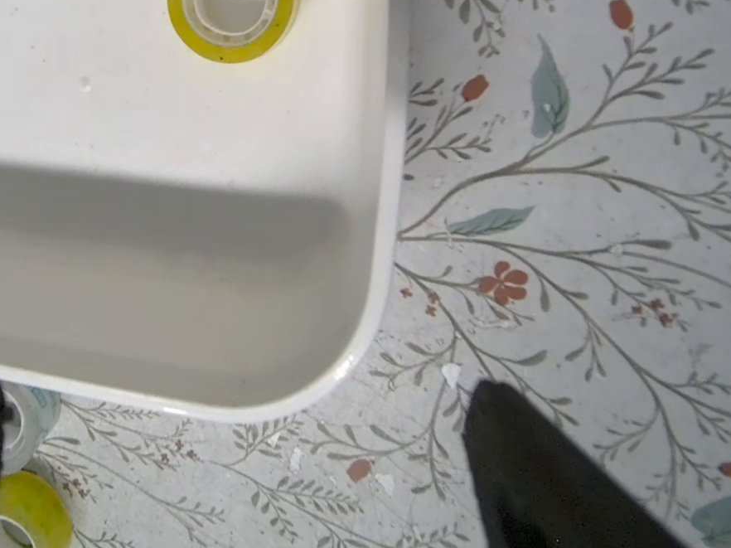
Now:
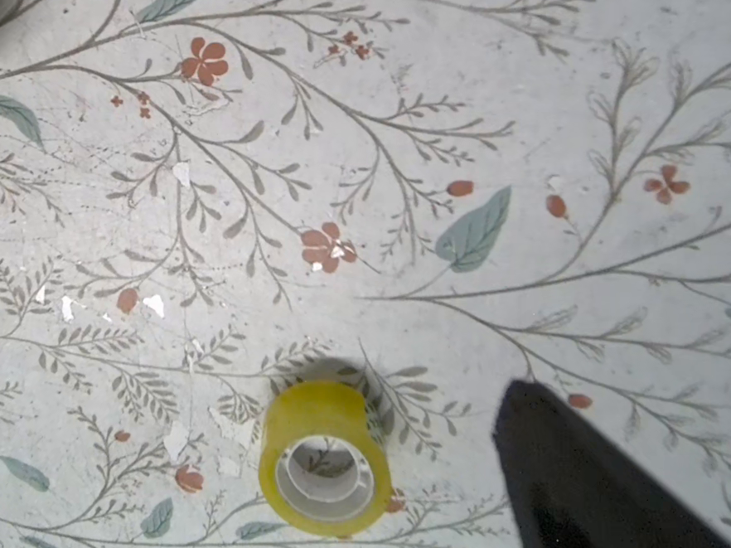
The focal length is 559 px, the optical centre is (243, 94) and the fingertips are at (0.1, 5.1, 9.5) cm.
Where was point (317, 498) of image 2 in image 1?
out of view
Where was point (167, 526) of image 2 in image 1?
out of view
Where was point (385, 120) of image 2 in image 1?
[672, 386]
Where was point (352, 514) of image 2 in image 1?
out of view
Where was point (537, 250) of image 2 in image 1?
out of view
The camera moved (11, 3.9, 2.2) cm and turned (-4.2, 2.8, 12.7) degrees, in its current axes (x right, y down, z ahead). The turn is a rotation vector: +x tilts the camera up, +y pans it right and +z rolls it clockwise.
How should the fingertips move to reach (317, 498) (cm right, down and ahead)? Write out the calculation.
Same point in image 1: out of view, so can't triangulate
Depth by eye ≈ 21.1 cm
Right of the camera ≈ 2.8 cm
Down from the camera ≈ 14.3 cm
From the fingertips = (right, down, depth) − fingertips = (2.8, 14.3, 21.1) − (0.1, 5.1, 9.5) = (2.7, 9.2, 11.6) cm
Would closing now pinch that exact spot? no
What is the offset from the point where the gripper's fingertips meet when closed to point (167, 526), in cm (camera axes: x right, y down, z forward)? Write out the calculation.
Same point in image 1: out of view, so can't triangulate
Depth by eye ≈ 24.2 cm
Right of the camera ≈ -3.3 cm
Down from the camera ≈ 17.5 cm
From the fingertips = (right, down, depth) − fingertips = (-3.3, 17.5, 24.2) − (0.1, 5.1, 9.5) = (-3.4, 12.4, 14.7) cm
Would closing now pinch that exact spot? no
